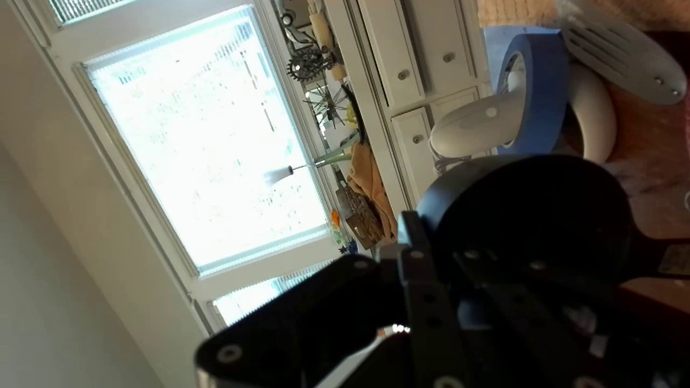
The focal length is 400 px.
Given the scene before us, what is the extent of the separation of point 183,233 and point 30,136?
776mm

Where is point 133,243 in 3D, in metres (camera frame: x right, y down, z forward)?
(-1.088, 0.244, 2.002)

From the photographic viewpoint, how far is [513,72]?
1.085ft

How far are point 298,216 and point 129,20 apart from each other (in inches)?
45.96

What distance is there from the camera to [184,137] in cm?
189.2

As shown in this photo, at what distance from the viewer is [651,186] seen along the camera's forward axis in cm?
28.1

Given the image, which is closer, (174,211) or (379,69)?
(379,69)

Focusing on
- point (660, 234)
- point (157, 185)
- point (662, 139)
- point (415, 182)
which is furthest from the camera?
point (157, 185)

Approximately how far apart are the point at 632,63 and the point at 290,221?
6.408 feet

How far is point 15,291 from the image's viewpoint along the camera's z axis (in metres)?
1.580

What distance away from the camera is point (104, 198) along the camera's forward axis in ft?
6.237

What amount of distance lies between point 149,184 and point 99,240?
37.9 cm

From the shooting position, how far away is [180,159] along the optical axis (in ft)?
6.312

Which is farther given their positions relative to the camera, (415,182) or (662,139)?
(415,182)

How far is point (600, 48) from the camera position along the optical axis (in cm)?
25.0

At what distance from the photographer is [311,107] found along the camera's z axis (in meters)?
1.848

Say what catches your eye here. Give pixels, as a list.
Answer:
- pot (533, 210)

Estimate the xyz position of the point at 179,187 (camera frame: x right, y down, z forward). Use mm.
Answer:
(-840, -42, 1970)
